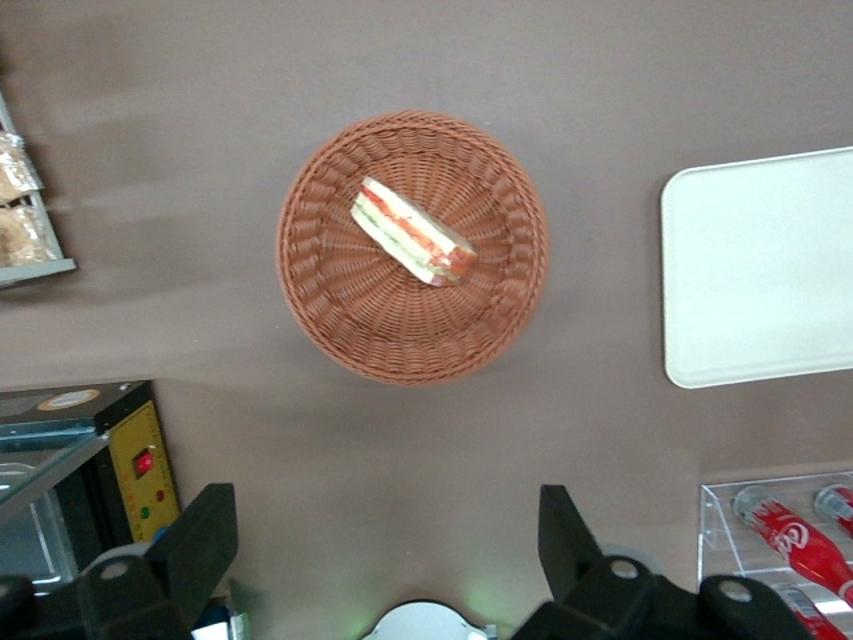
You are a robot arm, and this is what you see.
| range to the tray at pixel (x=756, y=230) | 60.3 centimetres |
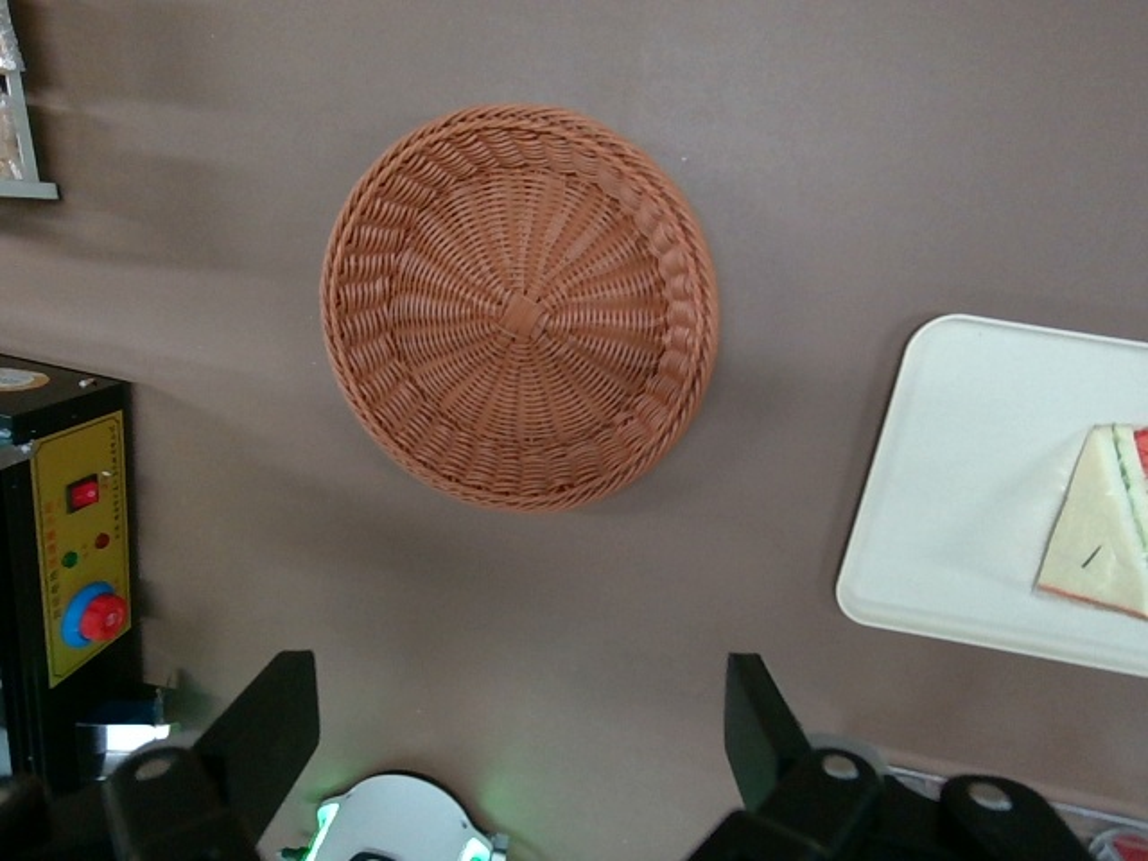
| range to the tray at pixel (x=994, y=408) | 52.9 centimetres |
